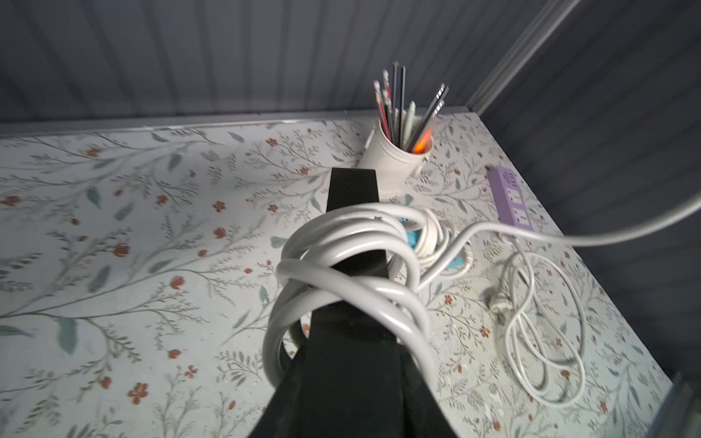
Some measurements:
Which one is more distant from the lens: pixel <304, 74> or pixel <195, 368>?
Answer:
pixel <304, 74>
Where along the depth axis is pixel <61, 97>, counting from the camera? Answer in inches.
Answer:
13.3
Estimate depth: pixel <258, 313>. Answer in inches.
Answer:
12.3
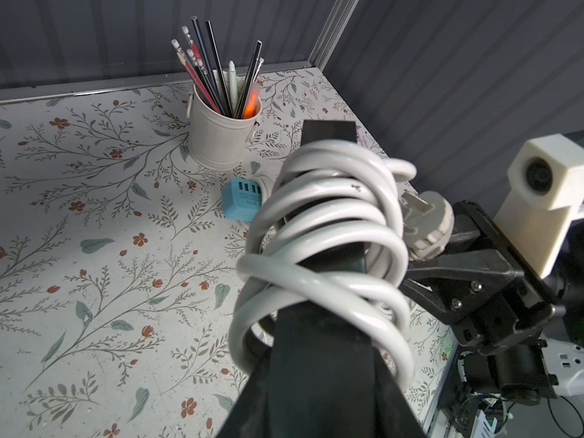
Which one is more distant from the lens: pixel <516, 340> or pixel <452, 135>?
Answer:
pixel <452, 135>
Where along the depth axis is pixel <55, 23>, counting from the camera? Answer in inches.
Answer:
14.8
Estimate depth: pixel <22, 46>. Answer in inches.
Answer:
14.9
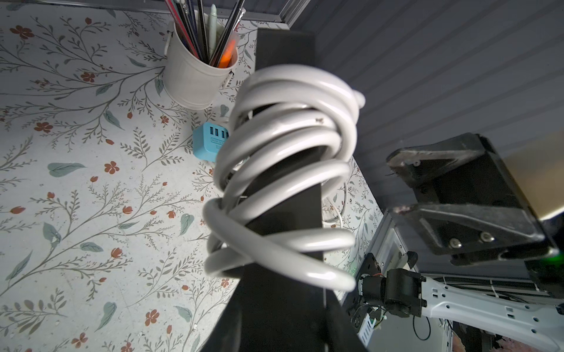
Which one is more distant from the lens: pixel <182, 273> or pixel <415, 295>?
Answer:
pixel <415, 295>
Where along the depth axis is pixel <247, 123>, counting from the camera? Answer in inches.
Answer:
3.1
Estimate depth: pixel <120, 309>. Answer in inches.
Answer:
9.8
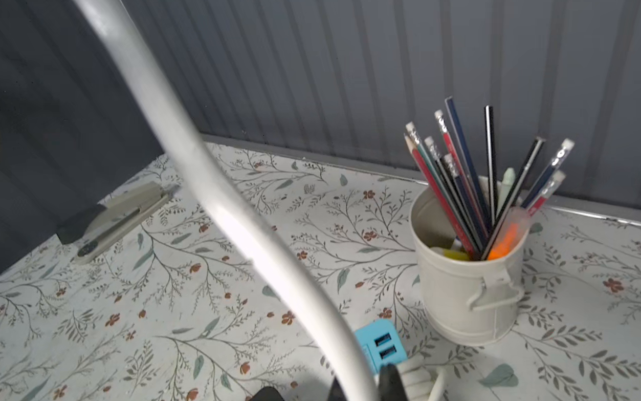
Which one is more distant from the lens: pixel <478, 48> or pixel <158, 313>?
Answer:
pixel <158, 313>
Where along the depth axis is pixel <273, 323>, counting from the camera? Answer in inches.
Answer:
15.4
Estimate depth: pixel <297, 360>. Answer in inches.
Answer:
13.8
